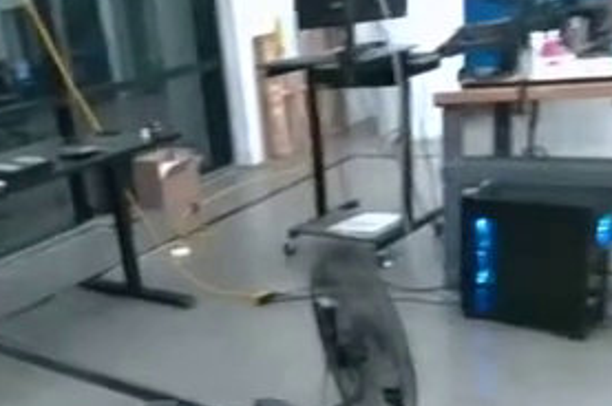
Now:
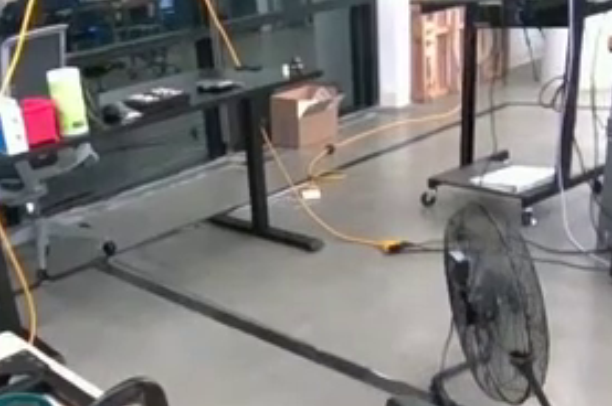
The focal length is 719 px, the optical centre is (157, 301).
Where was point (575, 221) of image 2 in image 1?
[423, 261]
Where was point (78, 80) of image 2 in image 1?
out of view
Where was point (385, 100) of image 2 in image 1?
[241, 158]
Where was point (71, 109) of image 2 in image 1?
out of view
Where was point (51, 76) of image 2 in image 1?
out of view
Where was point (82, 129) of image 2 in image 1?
out of view
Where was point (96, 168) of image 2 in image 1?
out of view
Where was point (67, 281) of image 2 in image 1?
out of view
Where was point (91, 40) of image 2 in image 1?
out of view
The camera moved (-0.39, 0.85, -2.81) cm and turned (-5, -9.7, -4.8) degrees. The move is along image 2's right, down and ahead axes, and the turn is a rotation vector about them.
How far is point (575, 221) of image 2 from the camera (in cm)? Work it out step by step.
Match in image 1: (423, 261)
Lens distortion: small
With the camera's turn undone = (423, 261) rotated by (5, 9.7, 4.8) degrees = (580, 221)
Disparity in x = 580 − 575 = 5 px, too small to triangulate
Depth ≈ 310.5 cm
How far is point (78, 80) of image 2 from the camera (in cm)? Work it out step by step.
Match in image 1: out of view, so can't triangulate
Depth ≈ 241.8 cm
